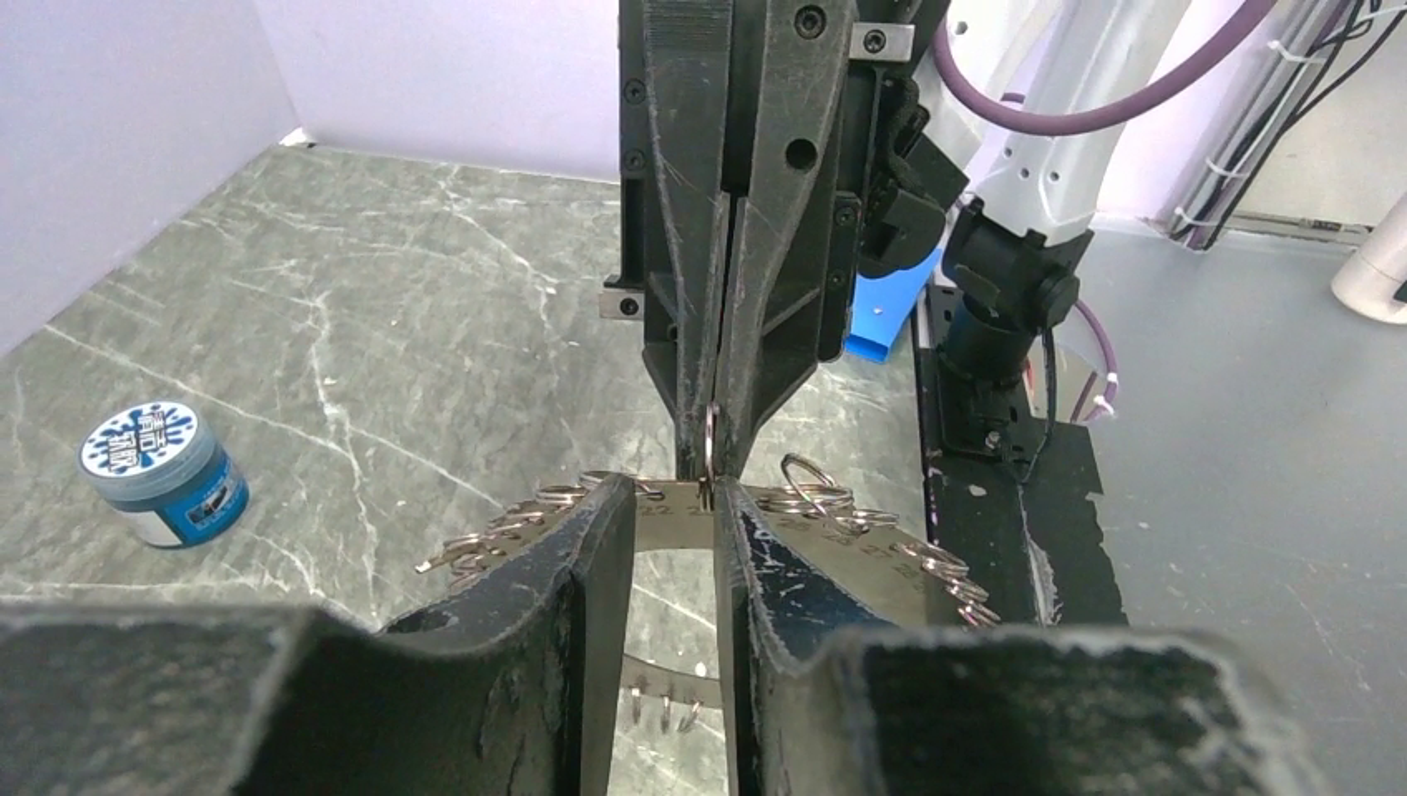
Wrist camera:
Input: Give the true size of the round blue jar along its longest axis.
1) 12.1 inches
2) 5.4 inches
3) 3.6 inches
4) 8.1 inches
Output: 3
